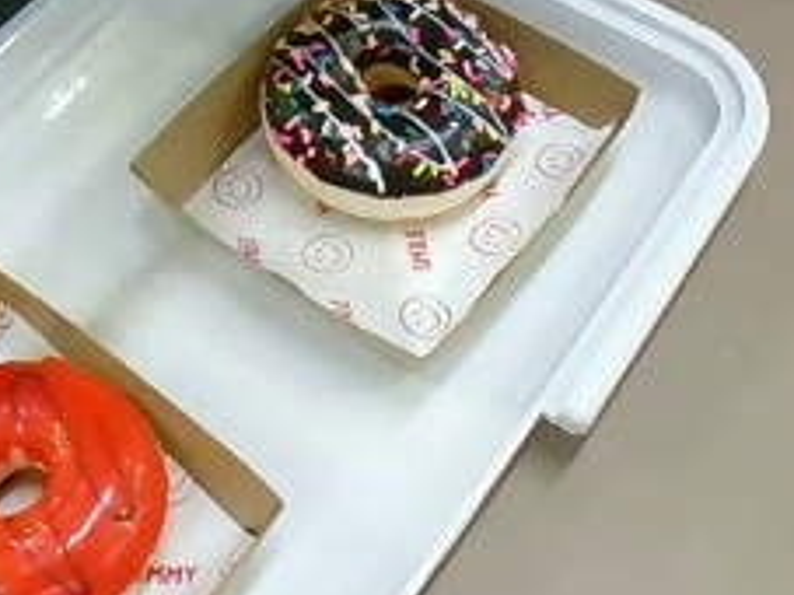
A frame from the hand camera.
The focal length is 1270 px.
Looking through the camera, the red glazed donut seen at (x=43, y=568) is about 35.9 centimetres away.
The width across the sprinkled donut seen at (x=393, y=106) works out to 9.1 centimetres.
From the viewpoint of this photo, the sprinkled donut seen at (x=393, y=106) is 44.6 centimetres away.
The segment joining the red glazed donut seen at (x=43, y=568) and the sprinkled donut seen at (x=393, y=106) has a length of 20.0 centimetres.
